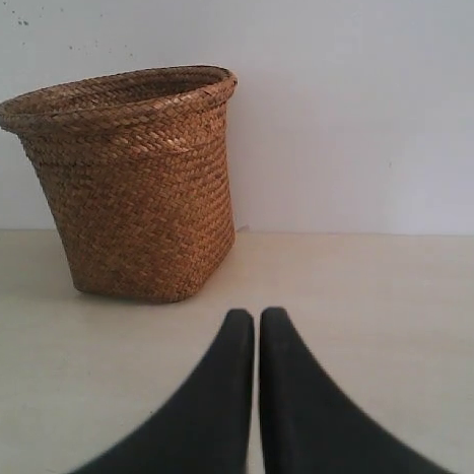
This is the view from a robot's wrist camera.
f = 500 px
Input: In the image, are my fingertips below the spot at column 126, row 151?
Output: Yes.
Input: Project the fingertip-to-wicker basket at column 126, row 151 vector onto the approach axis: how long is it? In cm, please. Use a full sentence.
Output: Looking down the gripper's axis, the fingertips are behind the wicker basket at column 126, row 151 by 37.7 centimeters.
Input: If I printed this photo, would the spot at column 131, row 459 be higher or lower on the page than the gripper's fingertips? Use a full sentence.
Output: In the photo, the spot at column 131, row 459 appears lower than the gripper's fingertips.
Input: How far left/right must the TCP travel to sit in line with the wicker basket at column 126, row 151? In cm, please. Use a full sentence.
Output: Laterally, the wicker basket at column 126, row 151 lies away from the gripper tips by 12.7 centimeters left.
